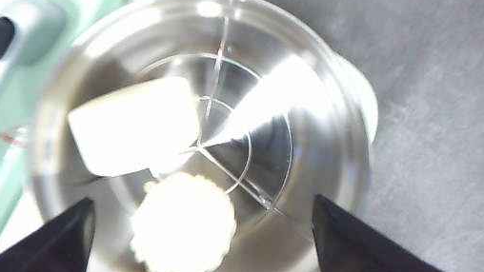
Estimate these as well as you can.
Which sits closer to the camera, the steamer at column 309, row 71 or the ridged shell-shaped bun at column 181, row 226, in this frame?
steamer
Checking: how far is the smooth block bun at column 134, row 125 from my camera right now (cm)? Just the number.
19.7
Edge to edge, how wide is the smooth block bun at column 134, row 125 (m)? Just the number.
0.039
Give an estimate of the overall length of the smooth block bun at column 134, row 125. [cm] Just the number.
6.3
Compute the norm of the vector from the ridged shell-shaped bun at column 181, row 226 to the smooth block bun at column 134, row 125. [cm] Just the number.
6.0
